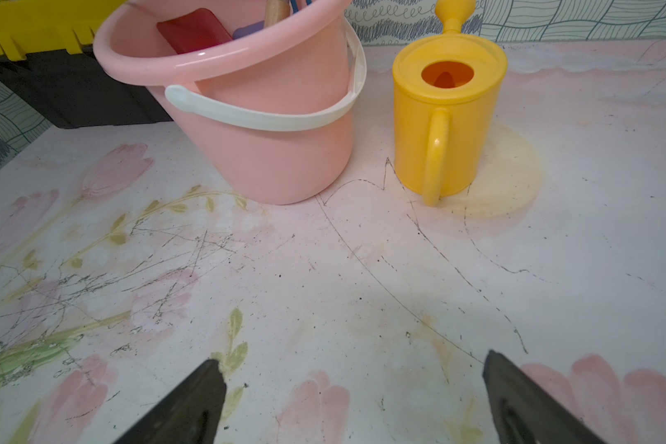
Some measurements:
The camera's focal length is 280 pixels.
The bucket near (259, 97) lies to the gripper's left.
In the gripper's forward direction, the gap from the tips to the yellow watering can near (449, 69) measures 20.9 cm.
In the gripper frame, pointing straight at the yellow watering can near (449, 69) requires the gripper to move up.
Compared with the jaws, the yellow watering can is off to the right.
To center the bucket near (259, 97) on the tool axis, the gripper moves 6.7 cm left and 6.9 cm up.
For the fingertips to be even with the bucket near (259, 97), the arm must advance 15.2 cm.
